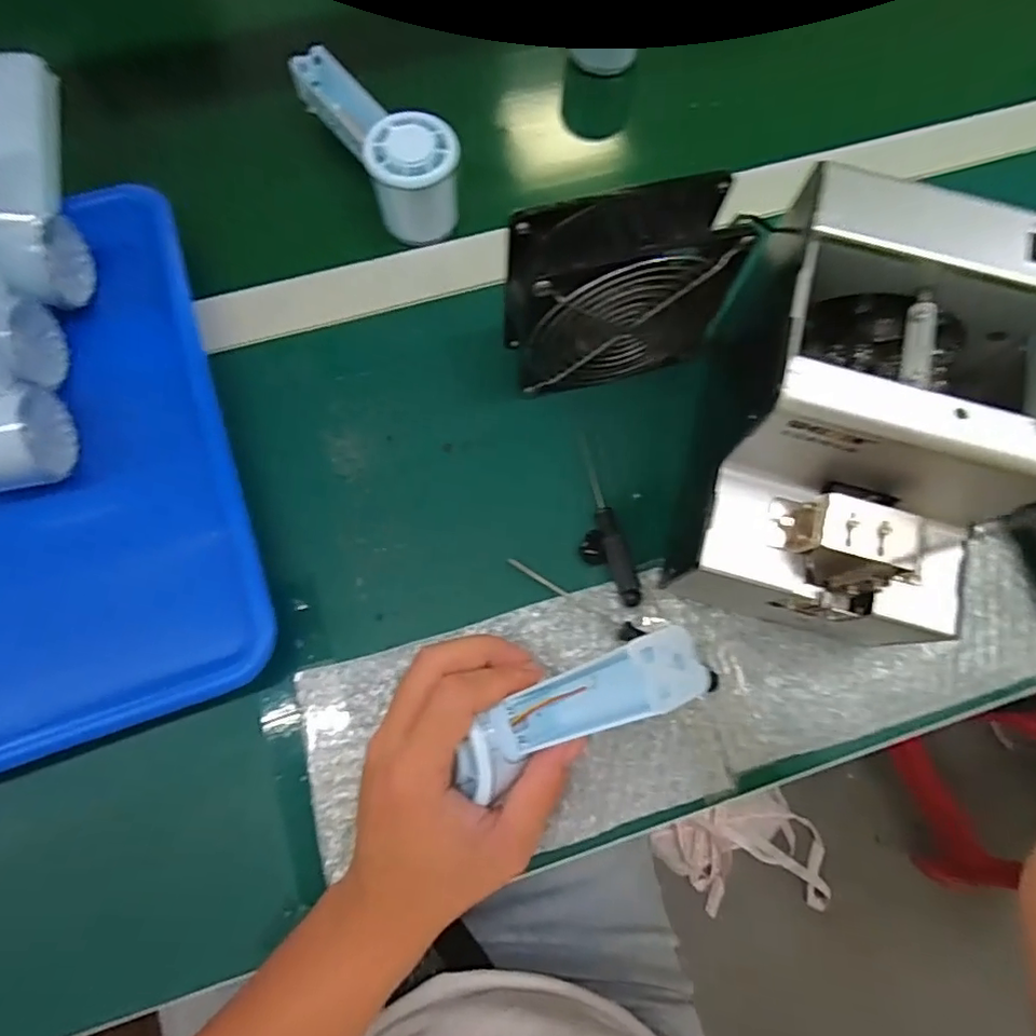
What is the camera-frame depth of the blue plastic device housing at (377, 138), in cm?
42.0
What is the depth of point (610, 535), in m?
0.365
